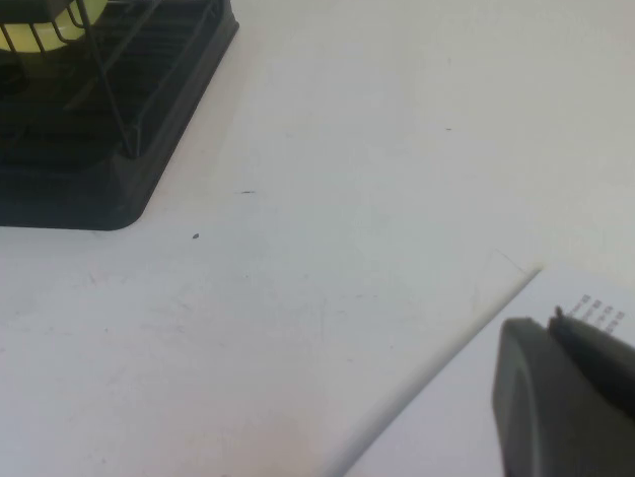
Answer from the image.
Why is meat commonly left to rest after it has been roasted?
Resting allows the meat to retain more of its juices when it is carved.

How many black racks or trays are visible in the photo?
There is one black rack or tray visible.

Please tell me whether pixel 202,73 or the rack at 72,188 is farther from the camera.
pixel 202,73

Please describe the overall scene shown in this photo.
The photo shows a pale, lightly marked surface with a black rack or tray in the upper left, which has something yellow in or behind it. A flat white item with small printed markings lies in the lower right, partly covered by a dark, blurred object that is probably part of the gripper. Much of the surface between them is empty.

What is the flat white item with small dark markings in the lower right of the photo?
It appears to be a sheet of paper or a thin card with small printed markings.

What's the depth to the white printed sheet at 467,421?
238 mm

